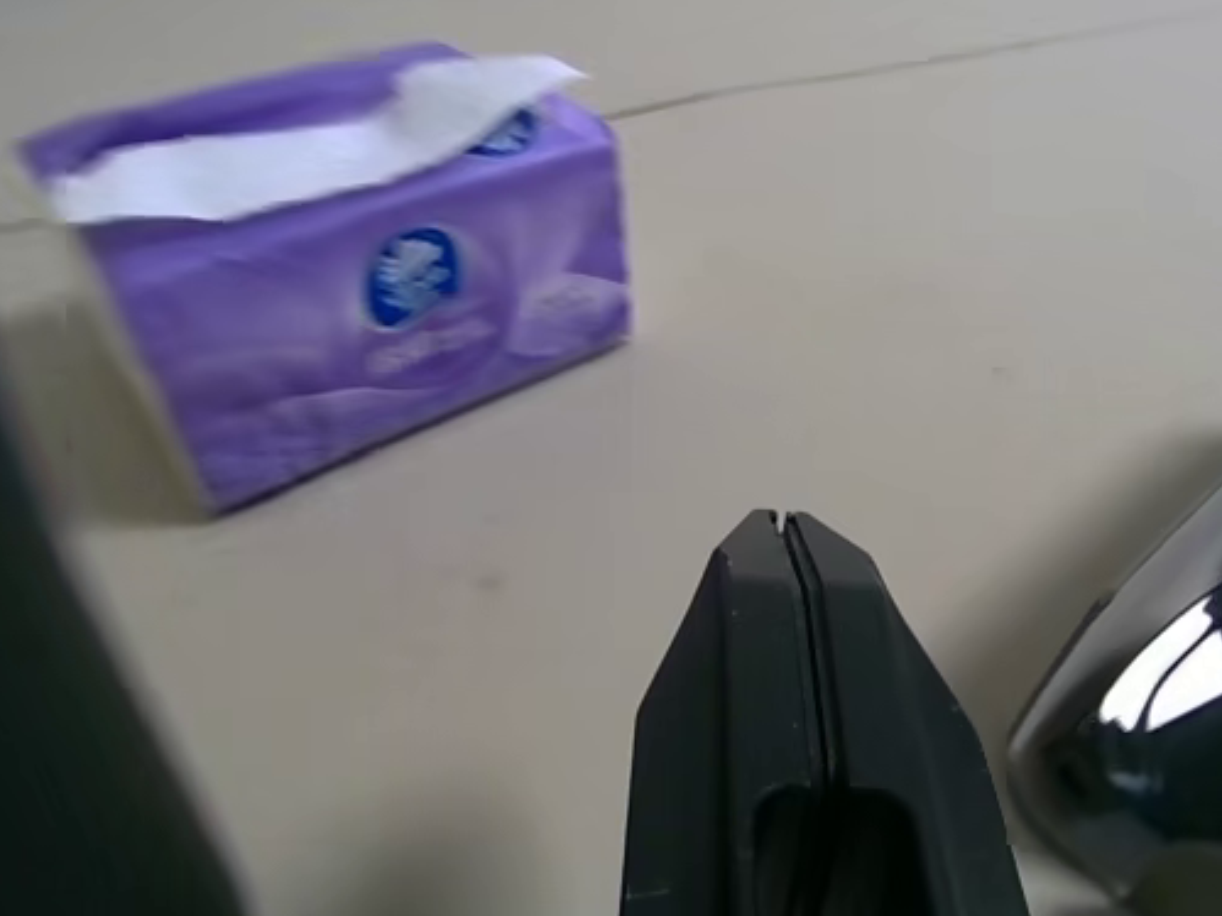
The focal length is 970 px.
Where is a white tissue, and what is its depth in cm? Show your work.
Location: (451, 101)
Endpoints: (64, 218), (581, 74)
Size in the image = sqrt((581 - 64)^2 + (218 - 74)^2) = 537 px
True size: about 11.8 cm
Depth = focal length * true size / size in the image = 970 * 11.8 / 537 = 21.3 cm
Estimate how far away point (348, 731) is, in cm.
18.4
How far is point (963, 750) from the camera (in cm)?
8.3
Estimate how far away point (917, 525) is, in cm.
22.1
